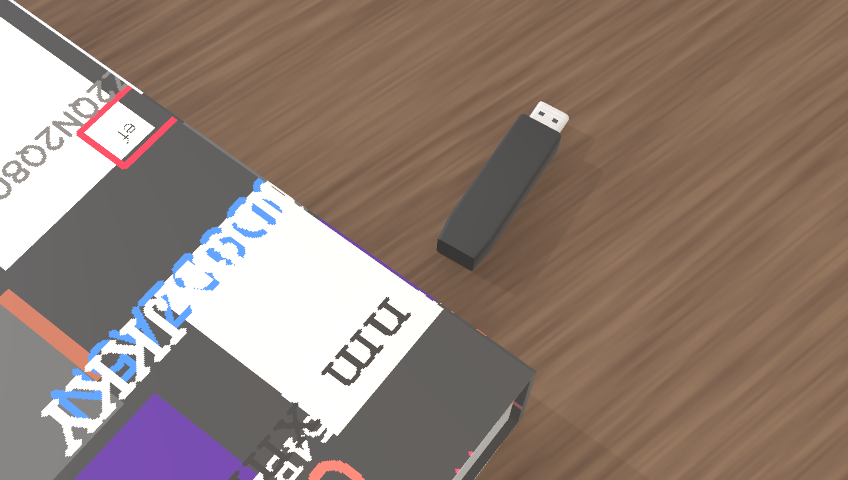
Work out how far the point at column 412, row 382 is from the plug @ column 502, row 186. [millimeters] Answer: About 62 mm.
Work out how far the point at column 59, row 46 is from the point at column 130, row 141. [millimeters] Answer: About 30 mm.
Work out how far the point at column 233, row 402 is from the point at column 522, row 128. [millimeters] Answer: About 97 mm.
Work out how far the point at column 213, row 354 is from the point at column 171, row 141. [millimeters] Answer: About 49 mm.
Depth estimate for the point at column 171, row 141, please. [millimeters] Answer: About 251 mm.
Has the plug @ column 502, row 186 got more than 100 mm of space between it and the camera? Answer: Yes.
